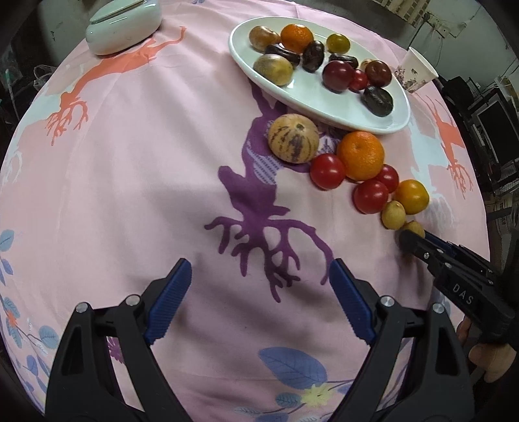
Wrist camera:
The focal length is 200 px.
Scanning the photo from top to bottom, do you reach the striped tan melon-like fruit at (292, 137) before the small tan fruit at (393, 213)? yes
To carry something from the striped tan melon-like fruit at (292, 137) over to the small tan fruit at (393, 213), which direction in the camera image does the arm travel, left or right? right
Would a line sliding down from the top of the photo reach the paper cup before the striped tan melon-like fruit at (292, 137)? yes
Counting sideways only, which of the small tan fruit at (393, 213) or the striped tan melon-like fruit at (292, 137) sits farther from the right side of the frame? the striped tan melon-like fruit
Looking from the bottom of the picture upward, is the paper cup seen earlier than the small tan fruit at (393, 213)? no
